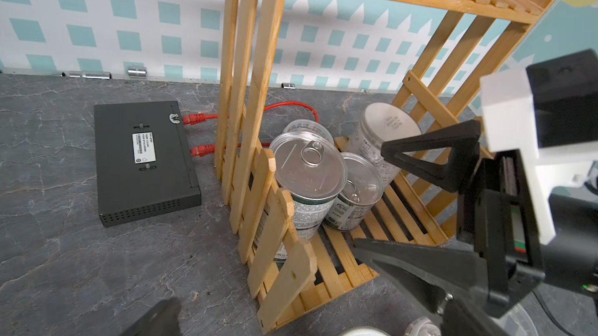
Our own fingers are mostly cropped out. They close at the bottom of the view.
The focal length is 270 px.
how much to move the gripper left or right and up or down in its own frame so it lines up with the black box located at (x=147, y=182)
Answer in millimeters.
It's 182 mm to the left and 71 mm down.
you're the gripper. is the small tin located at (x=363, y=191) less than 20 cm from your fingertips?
no
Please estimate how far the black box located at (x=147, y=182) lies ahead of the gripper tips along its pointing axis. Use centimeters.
About 20.5 cm along the axis.
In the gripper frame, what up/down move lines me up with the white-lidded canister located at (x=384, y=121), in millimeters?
Shift 31 mm down.
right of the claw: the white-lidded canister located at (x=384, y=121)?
yes
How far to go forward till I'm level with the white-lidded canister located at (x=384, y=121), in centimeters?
28.5 cm.
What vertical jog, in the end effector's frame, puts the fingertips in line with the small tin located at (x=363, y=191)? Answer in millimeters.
The up/down move of the end effector in its own frame that lines it up with the small tin located at (x=363, y=191) is 90 mm down.
